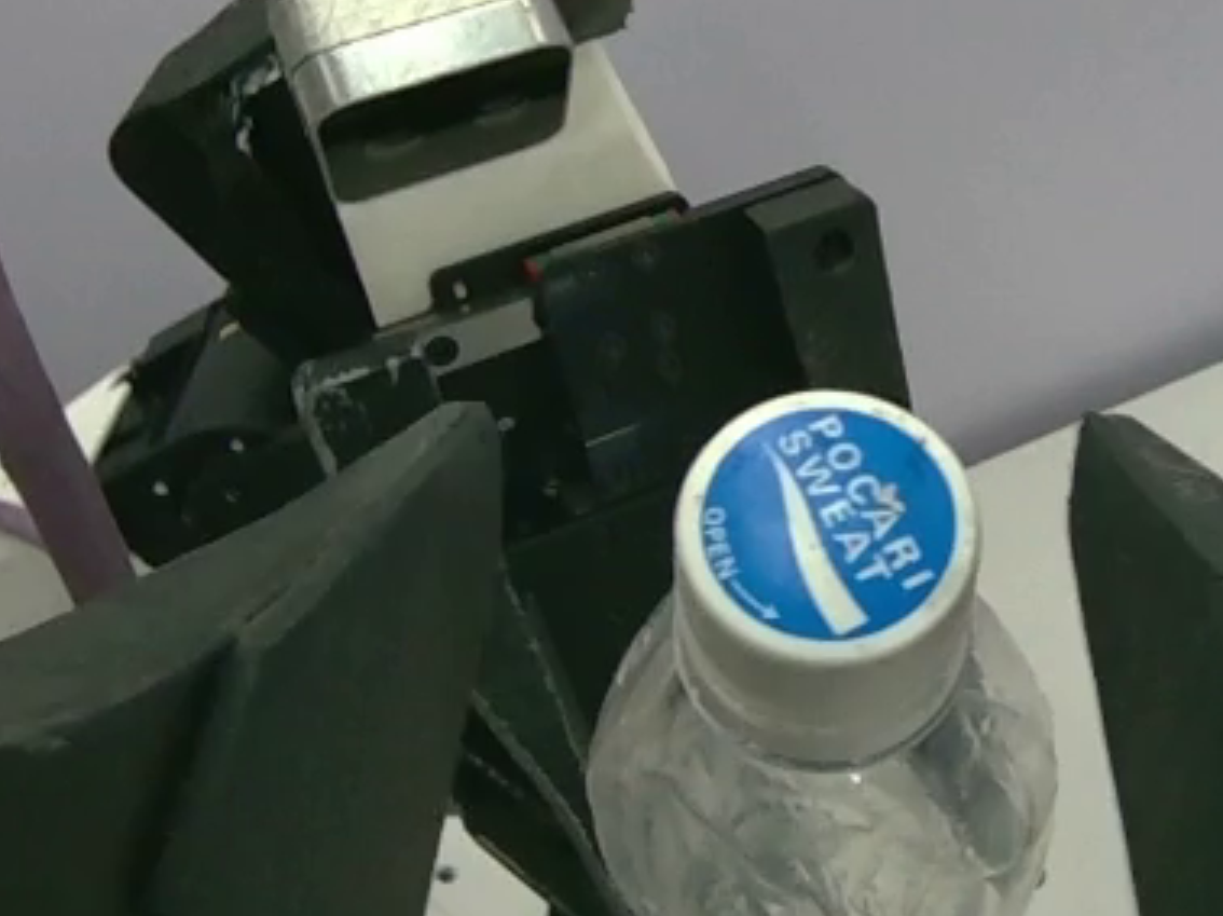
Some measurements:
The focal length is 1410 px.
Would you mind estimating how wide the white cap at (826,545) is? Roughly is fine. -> About 1 in.
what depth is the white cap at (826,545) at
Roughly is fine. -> It's roughly 5 in from the lens.
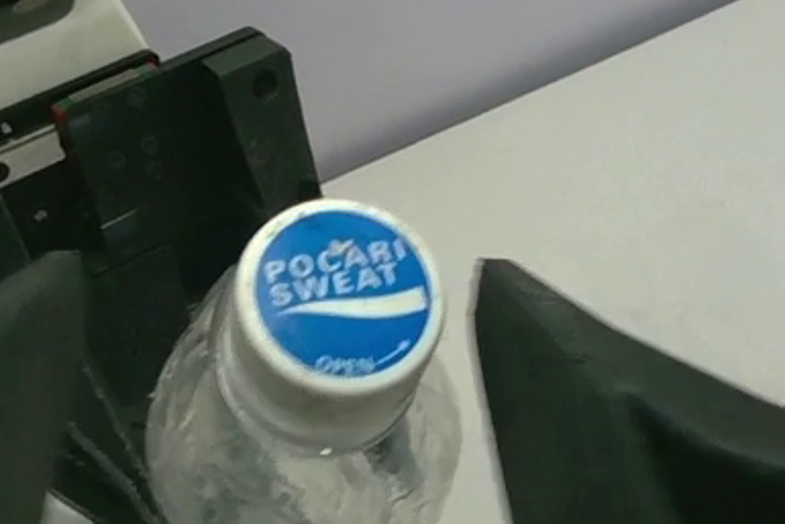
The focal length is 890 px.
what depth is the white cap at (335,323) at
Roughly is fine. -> It's roughly 5 in from the lens.
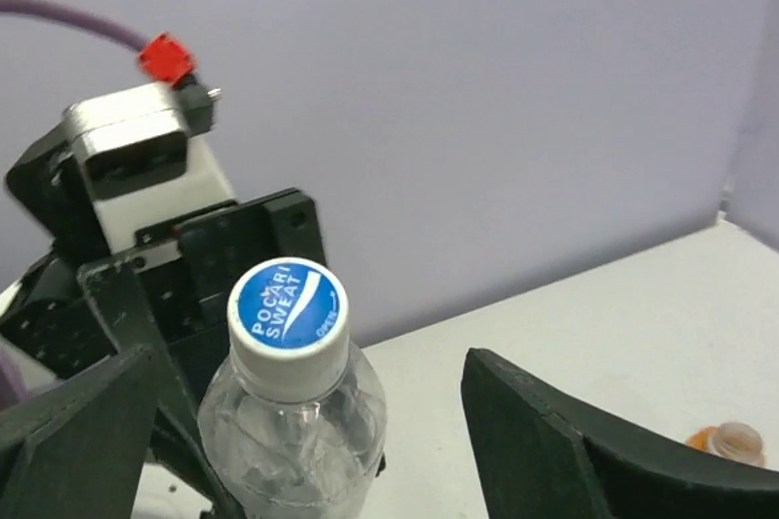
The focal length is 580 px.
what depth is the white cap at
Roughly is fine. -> It's roughly 6 in from the lens.
